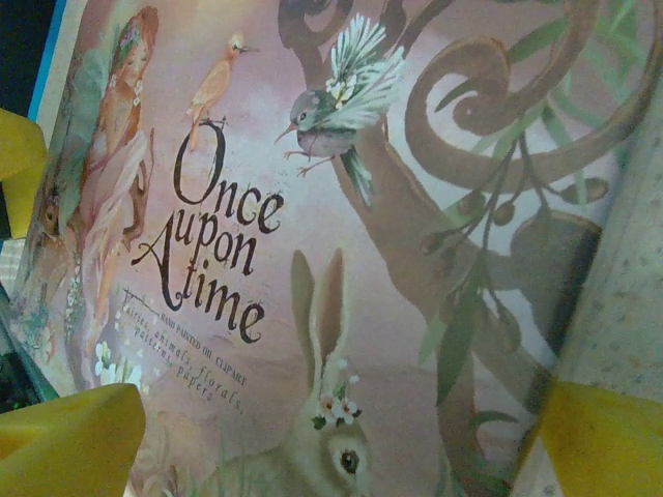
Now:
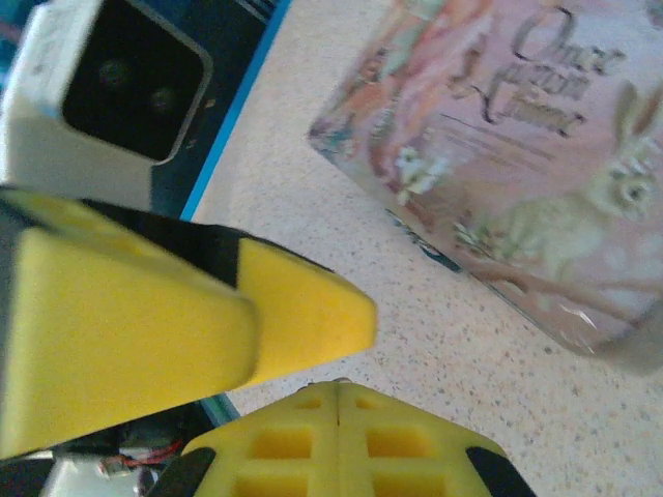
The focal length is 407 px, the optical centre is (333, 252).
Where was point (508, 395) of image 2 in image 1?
hidden
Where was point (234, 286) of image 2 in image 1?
out of view
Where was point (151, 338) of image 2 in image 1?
out of view
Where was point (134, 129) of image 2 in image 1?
out of view
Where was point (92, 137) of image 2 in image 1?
out of view
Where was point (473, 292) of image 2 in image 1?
hidden
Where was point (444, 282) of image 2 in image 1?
hidden
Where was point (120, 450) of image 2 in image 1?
out of view
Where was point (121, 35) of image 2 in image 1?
out of view
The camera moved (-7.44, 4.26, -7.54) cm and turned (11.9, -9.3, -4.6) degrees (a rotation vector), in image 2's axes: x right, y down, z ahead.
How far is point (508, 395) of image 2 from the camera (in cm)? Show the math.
In image 1: hidden, so can't triangulate
Depth ≈ 23.1 cm
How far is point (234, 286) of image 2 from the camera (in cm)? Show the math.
In image 1: out of view, so can't triangulate
Depth ≈ 14.8 cm
